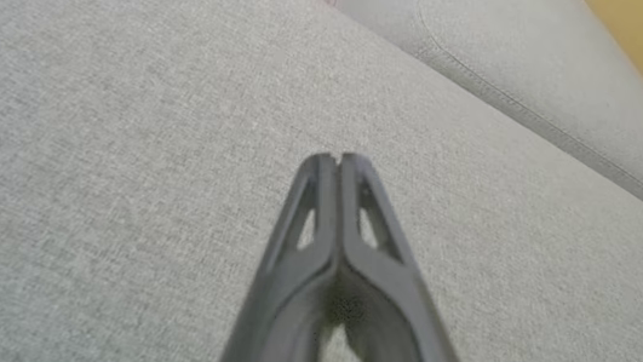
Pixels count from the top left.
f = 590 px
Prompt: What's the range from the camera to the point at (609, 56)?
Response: 0.929 meters

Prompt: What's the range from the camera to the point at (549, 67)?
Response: 0.695 meters

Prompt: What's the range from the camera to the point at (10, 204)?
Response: 0.169 meters

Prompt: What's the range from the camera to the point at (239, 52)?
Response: 0.284 meters

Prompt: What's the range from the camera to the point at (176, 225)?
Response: 0.194 meters

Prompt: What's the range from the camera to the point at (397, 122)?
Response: 0.321 meters

